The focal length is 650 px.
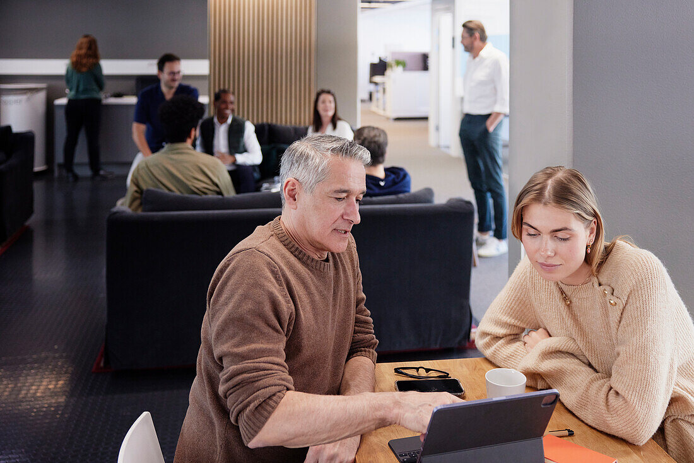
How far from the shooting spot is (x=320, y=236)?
1.56m

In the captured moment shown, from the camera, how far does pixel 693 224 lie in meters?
2.42

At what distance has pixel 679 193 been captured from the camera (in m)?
2.40

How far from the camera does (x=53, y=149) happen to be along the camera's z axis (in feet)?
31.4

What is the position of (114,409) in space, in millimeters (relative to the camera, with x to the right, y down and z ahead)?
(-1079, 824, 3037)

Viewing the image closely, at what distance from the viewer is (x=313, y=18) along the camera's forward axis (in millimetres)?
7941

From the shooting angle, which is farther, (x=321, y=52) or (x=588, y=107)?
(x=321, y=52)

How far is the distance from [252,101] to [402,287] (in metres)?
5.19

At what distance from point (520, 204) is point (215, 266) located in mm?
1898

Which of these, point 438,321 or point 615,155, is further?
point 438,321

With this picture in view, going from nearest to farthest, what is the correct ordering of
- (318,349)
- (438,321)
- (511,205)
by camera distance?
(318,349) < (511,205) < (438,321)

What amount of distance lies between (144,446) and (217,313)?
36 centimetres

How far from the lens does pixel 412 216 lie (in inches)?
134

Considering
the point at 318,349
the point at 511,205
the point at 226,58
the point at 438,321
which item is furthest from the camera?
the point at 226,58

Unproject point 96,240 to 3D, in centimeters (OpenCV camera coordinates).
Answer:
(-229, 8, 598)

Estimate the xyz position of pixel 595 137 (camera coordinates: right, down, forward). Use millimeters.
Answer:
(902, -339, 2371)

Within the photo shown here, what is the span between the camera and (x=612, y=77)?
2.34 meters

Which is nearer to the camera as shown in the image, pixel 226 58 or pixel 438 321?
pixel 438 321

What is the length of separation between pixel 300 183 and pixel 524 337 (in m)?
0.80

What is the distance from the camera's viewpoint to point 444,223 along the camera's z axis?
3443mm

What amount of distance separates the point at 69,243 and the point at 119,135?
3961 mm

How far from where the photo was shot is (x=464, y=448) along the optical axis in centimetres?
121

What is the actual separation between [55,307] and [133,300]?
1.35m
